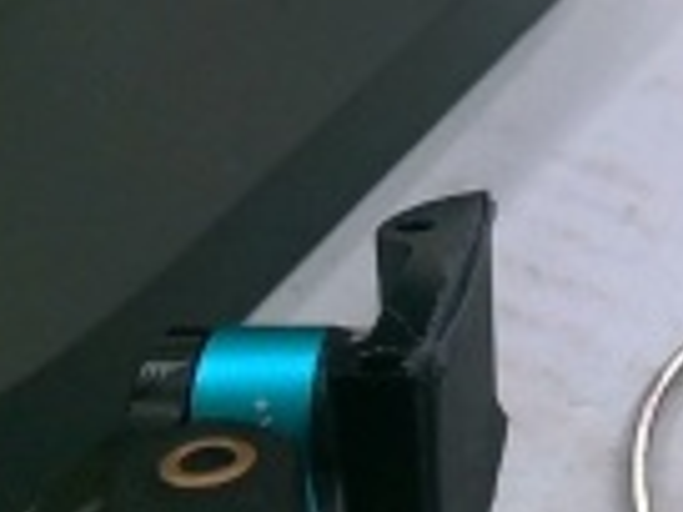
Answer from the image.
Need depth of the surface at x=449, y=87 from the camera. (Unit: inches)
About 9 inches.
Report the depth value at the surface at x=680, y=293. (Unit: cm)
About 21 centimeters.
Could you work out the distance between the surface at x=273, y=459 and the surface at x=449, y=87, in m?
About 0.17 meters.
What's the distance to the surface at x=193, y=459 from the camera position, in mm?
About 76 millimeters.
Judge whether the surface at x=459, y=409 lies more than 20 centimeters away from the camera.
No.
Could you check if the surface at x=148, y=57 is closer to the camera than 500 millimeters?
Yes.
